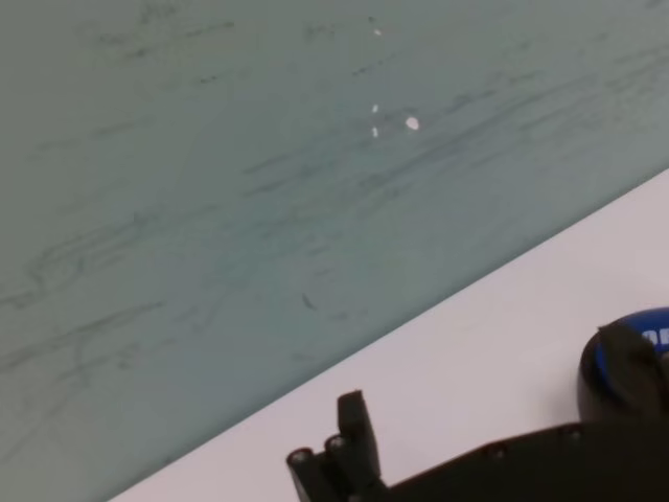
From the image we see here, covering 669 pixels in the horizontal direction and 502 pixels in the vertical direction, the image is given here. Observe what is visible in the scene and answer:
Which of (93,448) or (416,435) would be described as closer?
(416,435)

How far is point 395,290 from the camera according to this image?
420 mm

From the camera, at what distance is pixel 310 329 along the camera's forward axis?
15.73 inches

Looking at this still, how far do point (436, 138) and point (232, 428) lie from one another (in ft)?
0.727

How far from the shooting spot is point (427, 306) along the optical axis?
1.431 feet

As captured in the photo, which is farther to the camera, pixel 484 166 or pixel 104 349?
pixel 484 166

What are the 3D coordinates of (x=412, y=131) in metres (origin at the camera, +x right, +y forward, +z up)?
(0.044, 0.393, 0.082)

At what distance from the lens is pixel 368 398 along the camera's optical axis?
36.6cm

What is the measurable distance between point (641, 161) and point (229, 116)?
32.8cm

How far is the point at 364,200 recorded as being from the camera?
392 mm

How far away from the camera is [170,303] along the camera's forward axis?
0.356 meters

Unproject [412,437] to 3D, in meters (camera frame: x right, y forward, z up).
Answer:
(0.036, 0.327, -0.091)

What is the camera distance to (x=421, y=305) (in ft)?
1.422

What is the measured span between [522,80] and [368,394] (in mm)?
229

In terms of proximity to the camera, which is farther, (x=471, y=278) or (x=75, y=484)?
(x=471, y=278)

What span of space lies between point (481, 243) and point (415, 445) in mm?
171

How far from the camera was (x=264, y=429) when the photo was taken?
1.225ft
